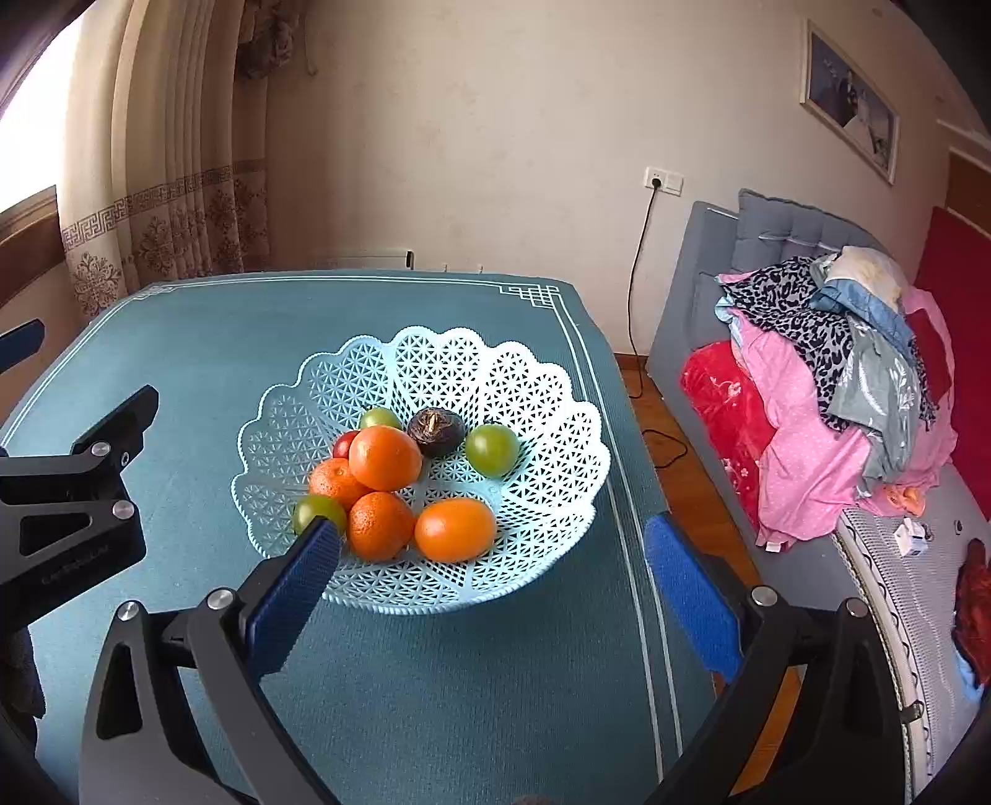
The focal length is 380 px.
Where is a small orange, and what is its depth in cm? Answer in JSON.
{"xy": [379, 521], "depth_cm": 18.1}
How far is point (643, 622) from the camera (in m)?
0.18
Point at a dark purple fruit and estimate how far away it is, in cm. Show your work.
Location: (435, 428)
Edges: (421, 409), (454, 451)
Apparent span = √((454 − 421)² + (451 − 409)²) = 53 px
Physical span ≈ 3.7 cm
Distance = focal length × physical span / apparent span = 380 × 3.7 / 53 = 26.5 cm
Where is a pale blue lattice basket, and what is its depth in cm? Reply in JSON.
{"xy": [542, 504], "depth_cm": 21.6}
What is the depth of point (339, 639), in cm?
16.2
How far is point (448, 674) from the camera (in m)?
0.16
